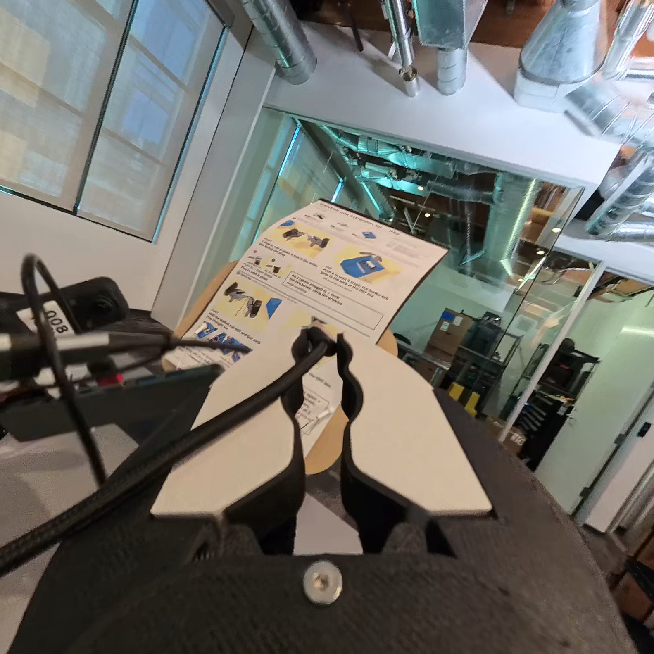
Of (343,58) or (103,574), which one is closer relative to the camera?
(103,574)

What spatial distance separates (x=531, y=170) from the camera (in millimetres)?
2449

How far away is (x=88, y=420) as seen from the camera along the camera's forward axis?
8.27 inches

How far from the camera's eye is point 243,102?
331.9cm

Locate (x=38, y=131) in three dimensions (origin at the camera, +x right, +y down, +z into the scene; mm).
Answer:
(-1970, -1318, 2379)

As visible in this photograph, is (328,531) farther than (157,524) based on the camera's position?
Yes

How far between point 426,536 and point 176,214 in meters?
3.881

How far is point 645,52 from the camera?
2.287 metres

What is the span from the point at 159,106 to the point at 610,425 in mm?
5294

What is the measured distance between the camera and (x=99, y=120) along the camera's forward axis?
2660 millimetres

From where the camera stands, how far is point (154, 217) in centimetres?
332.8

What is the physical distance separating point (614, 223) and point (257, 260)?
323.9 cm

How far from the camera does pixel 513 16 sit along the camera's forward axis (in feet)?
8.461

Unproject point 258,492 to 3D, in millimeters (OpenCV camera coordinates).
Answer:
(-14, 34, 65)

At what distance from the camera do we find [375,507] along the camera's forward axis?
0.221 ft

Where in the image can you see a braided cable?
(196, 431)

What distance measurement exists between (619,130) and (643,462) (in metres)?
2.901

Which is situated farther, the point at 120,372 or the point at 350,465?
the point at 120,372
